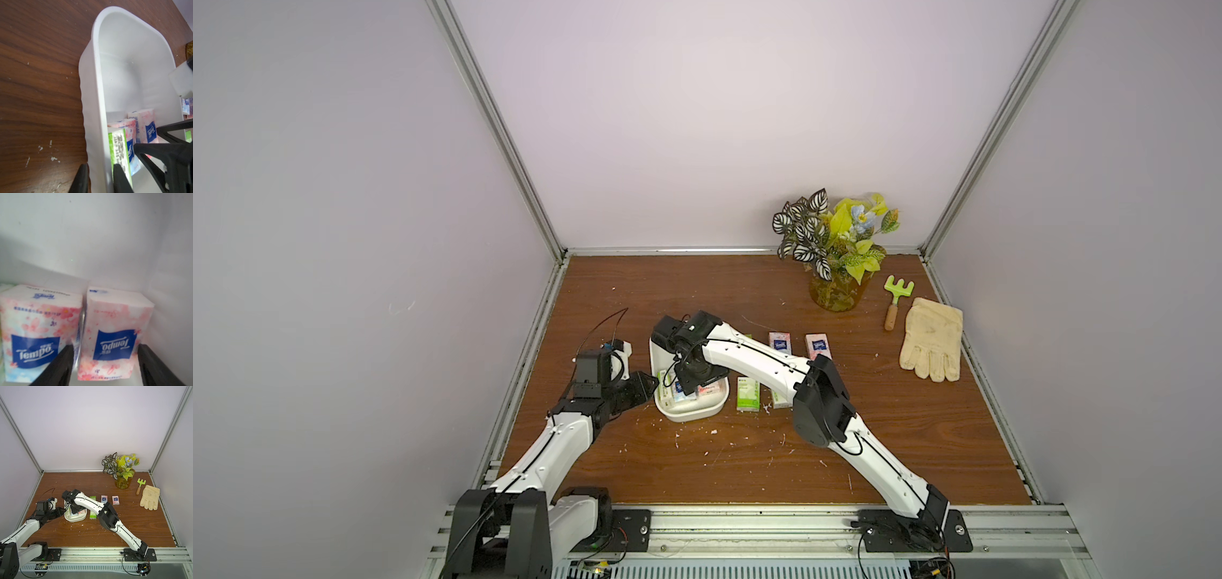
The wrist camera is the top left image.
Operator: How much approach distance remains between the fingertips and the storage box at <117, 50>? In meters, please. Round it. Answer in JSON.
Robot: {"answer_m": 0.14}
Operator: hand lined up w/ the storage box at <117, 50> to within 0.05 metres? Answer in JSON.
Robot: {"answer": false}
